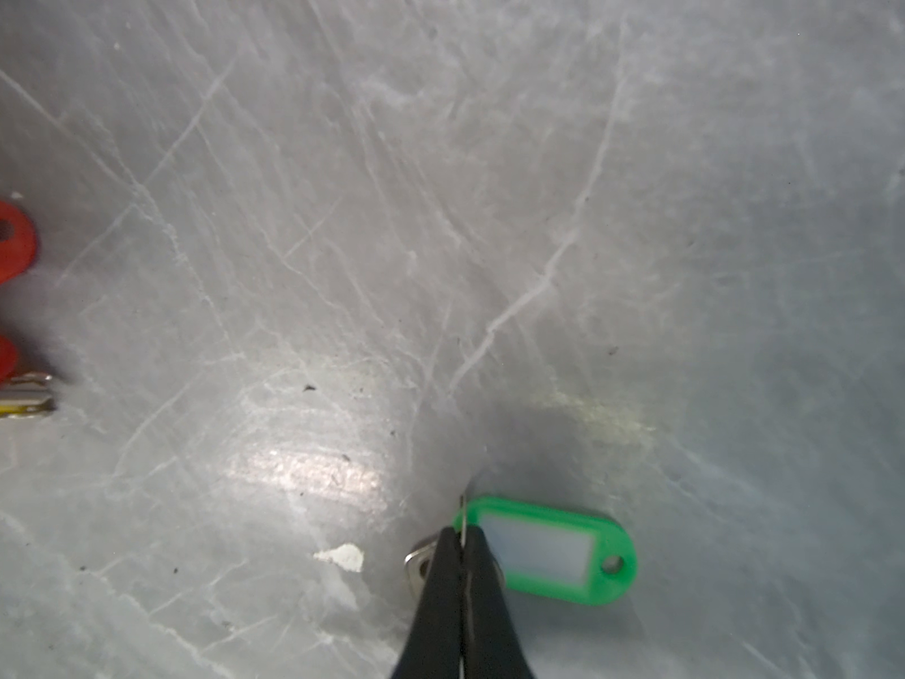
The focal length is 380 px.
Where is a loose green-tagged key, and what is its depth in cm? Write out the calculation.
Position in the image: (554, 552)
Opposite edges: (536, 595), (552, 507)
Apparent span = √((552 - 536)² + (595 - 507)²) = 89 px
True span ≈ 2.3 cm
Depth = focal length · true span / apparent span = 380 · 2.3 / 89 = 9.8 cm
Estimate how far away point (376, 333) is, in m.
0.099
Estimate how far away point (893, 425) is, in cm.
9.4
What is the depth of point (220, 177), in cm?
9.9
